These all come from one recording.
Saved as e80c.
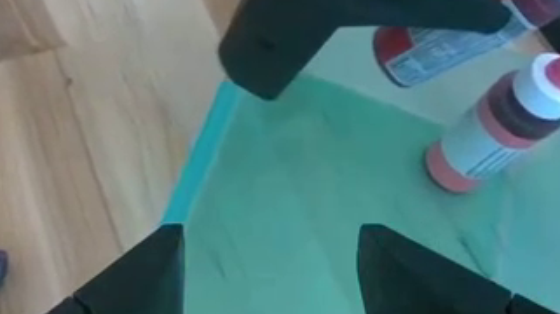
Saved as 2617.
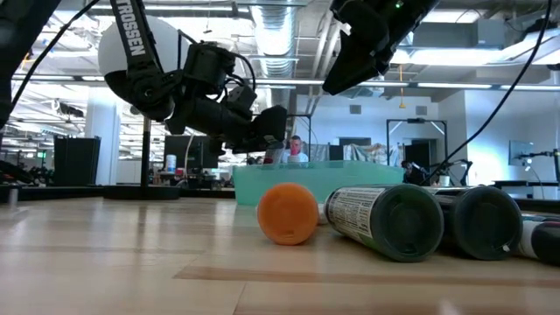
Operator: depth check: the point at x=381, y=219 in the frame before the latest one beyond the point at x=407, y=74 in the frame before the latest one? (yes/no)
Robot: yes
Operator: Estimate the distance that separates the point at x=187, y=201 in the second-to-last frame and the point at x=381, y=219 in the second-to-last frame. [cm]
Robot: 10.8 centimeters
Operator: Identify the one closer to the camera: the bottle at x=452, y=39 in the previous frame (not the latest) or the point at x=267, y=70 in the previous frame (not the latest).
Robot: the point at x=267, y=70 in the previous frame (not the latest)
